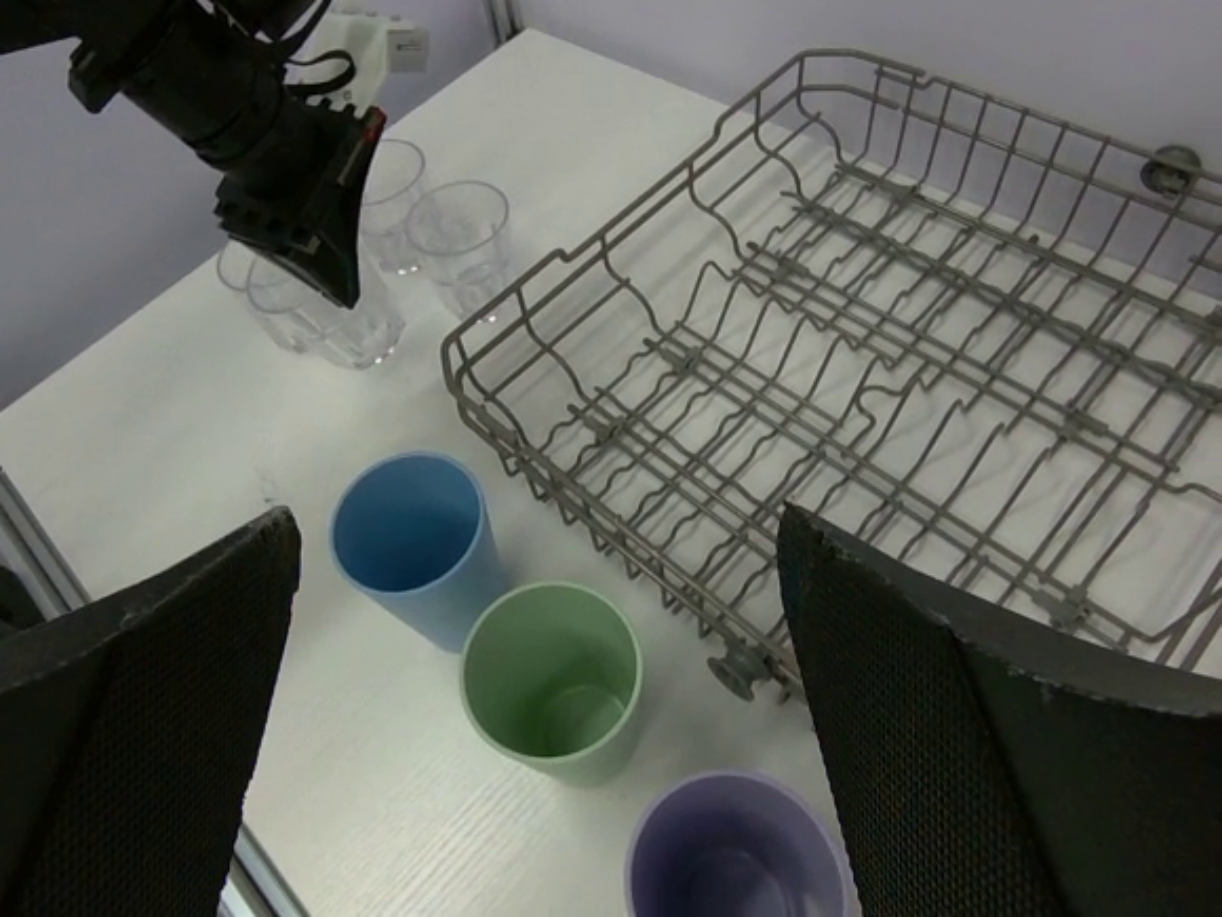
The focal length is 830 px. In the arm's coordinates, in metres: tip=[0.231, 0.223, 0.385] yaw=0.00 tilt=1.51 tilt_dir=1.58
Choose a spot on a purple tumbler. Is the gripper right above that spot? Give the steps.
Purple tumbler: pixel (727, 844)
Where the gripper would land: (652, 857)
Error right in the picture ~ 0.041 m
Error up in the picture ~ 0.002 m
Picture right, in the arm's axes = (cos(yaw), sin(yaw)) = (cos(0.00), sin(0.00)) = (1.000, 0.000)
Picture up, in the arm's axes = (-sin(yaw), cos(yaw)) = (0.000, 1.000)
Move = error right * picture right + error up * picture up = 0.041 * (1.000, 0.000) + 0.002 * (0.000, 1.000) = (0.041, 0.002) m
Goal = tip + move = (0.231, 0.223) + (0.041, 0.002) = (0.272, 0.225) m
Distance to move = sqrt(0.041**2 + 0.002**2) = 0.041 m
Lined up (within 0.02 m)? 0.041 >= 0.02, so no
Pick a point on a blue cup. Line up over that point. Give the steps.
Blue cup: pixel (414, 547)
Where the gripper would land: (652, 857)
Error right in the picture ~ -0.130 m
Error up in the picture ~ 0.170 m
Picture right, in the arm's axes = (cos(yaw), sin(yaw)) = (cos(0.00), sin(0.00)) = (1.000, 0.000)
Picture up, in the arm's axes = (-sin(yaw), cos(yaw)) = (0.000, 1.000)
Move = error right * picture right + error up * picture up = -0.130 * (1.000, 0.000) + 0.170 * (0.000, 1.000) = (-0.130, 0.170) m
Goal = tip + move = (0.231, 0.223) + (-0.130, 0.170) = (0.101, 0.393) m
Distance to move = sqrt((-0.130)**2 + 0.170**2) = 0.214 m
Lined up before the move (within 0.02 m)? 0.214 >= 0.02, so no
